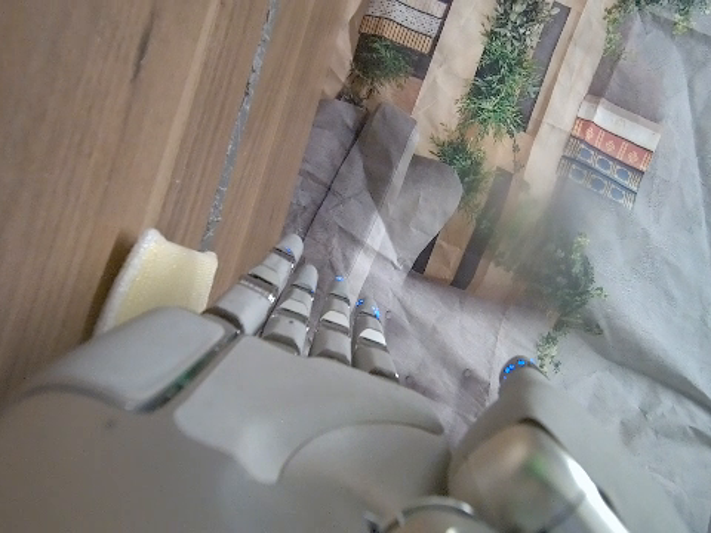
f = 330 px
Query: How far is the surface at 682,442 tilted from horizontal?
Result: 87 deg
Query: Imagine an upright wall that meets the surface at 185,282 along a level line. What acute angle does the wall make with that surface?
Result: 86 deg
